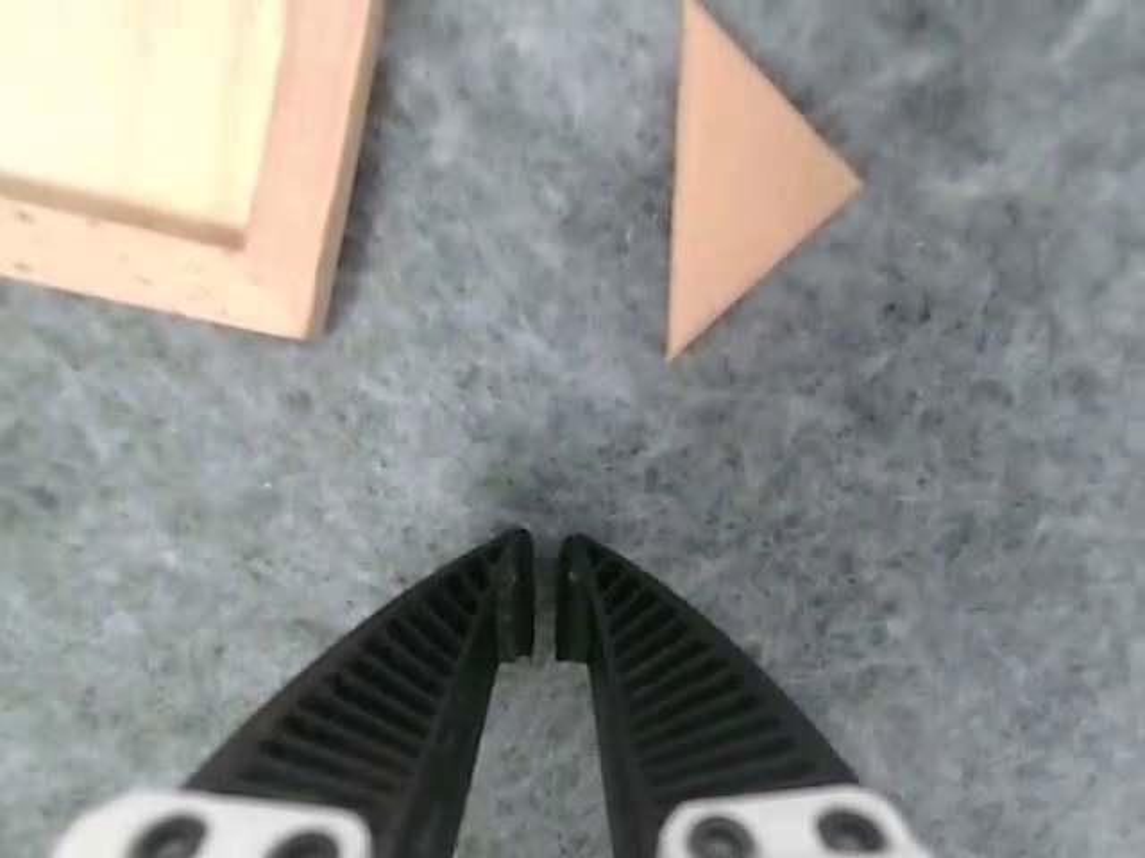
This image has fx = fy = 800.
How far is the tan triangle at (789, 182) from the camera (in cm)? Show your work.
True size ≈ 2.5 cm
Edge pixels: (675, 178), (859, 186)
Size in the image = √((859 − 675)² + (186 − 178)²) = 184 px
Distance = focal length × true size ÷ size in the image = 800 × 2.5 ÷ 184 = 10.9 cm
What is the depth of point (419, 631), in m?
0.101
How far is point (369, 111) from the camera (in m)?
0.112
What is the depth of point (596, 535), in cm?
12.3
